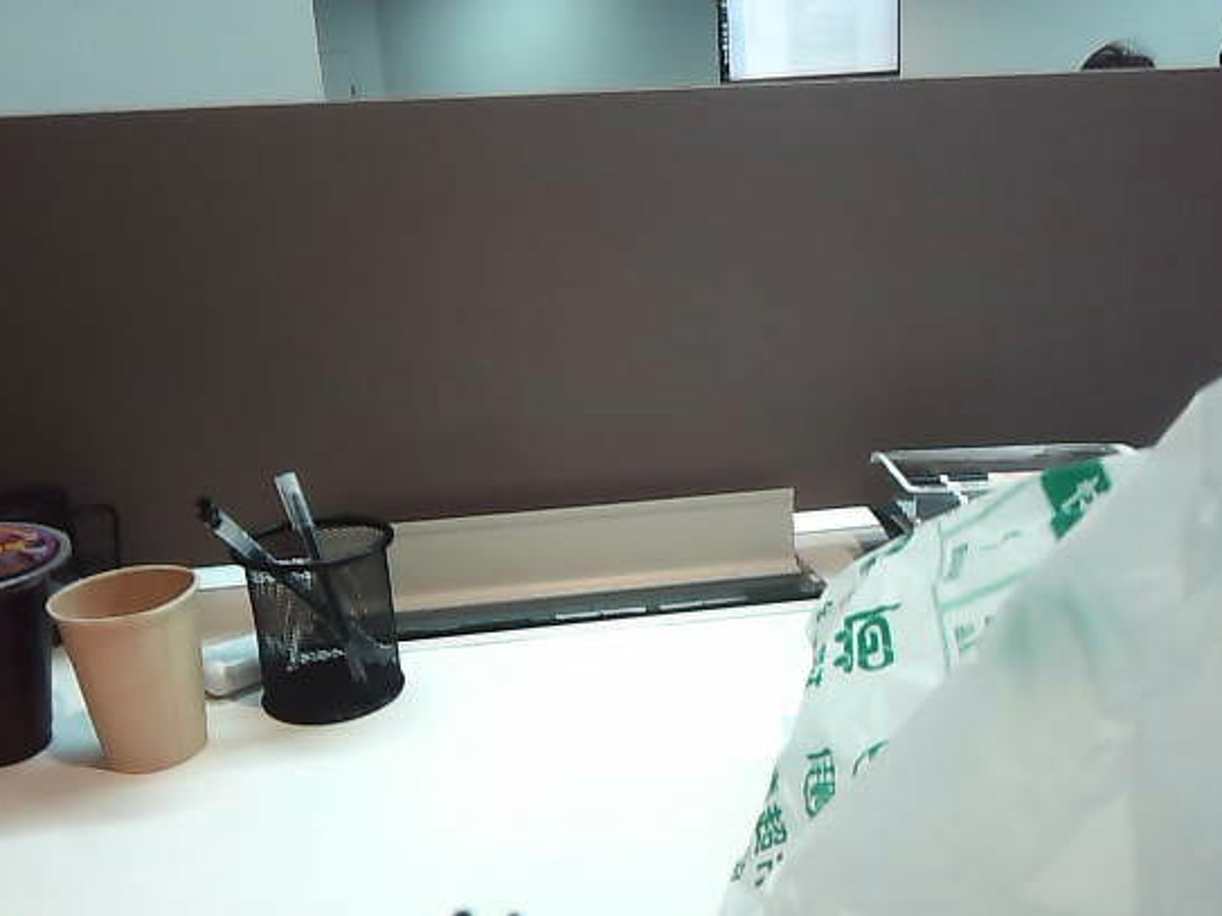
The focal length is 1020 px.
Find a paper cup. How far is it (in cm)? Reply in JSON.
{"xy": [127, 620], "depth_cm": 50.4}
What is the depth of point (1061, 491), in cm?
35.1
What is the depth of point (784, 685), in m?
0.597
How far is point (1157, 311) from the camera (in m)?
0.810
